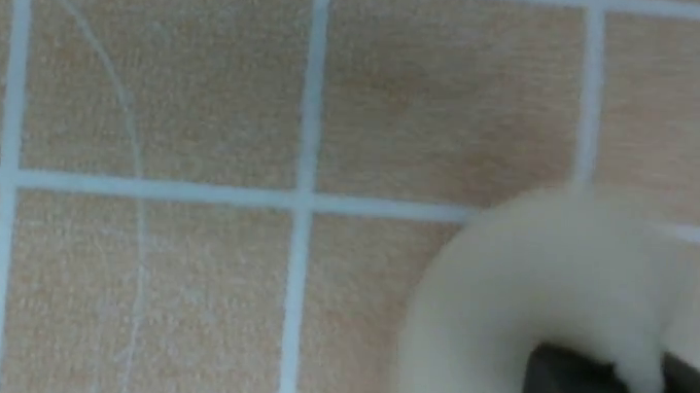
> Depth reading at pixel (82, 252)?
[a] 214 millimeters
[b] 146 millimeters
b
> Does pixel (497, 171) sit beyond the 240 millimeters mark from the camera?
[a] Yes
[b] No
b
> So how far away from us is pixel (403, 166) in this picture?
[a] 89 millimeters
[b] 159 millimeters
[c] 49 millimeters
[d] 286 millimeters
b
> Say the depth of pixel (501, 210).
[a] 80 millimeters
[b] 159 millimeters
b
